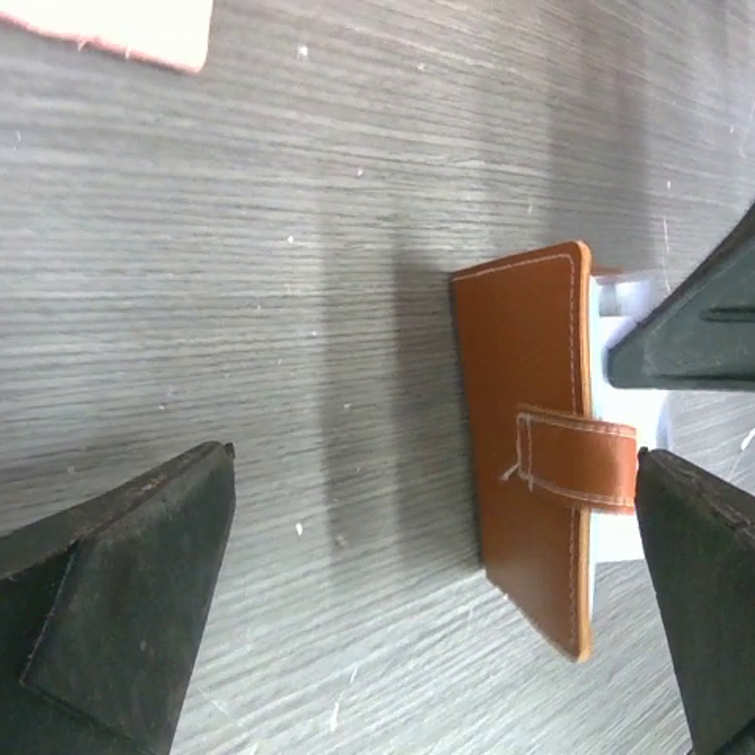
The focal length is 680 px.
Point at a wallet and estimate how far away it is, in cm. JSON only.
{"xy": [554, 455], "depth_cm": 18.1}
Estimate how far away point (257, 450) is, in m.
0.176
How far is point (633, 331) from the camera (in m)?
0.223
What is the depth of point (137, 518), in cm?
10.3
